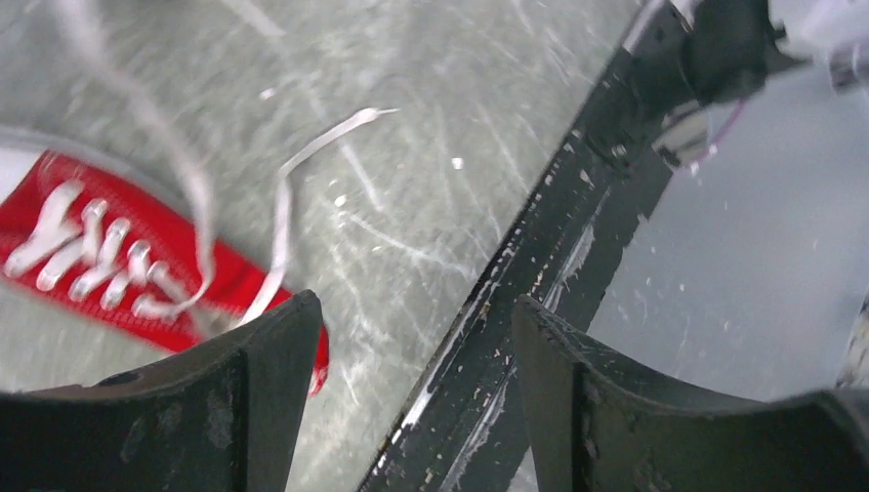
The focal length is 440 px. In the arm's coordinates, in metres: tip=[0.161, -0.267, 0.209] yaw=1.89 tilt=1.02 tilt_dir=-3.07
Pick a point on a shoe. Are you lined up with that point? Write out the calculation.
Shoe: at (93, 257)
Going straight down, the gripper lands at: (330, 292)
Offset right in the image ≈ -0.140 m
Offset up in the image ≈ 0.020 m
Image right, in the arm's axes = (cos(yaw), sin(yaw)) = (cos(1.89), sin(1.89)) = (-0.314, 0.949)
Image up, in the arm's axes = (-sin(yaw), cos(yaw)) = (-0.949, -0.314)
Move = offset right · image right + offset up · image up = -0.140 · (-0.314, 0.949) + 0.020 · (-0.949, -0.314) = (0.025, -0.139) m
Target = tip + move = (0.161, -0.267) + (0.025, -0.139) = (0.186, -0.406) m
Distance to move = √(0.025² + (-0.139)²) = 0.141 m
Lined up (within 0.02 m)? 0.141 ≥ 0.02, so no
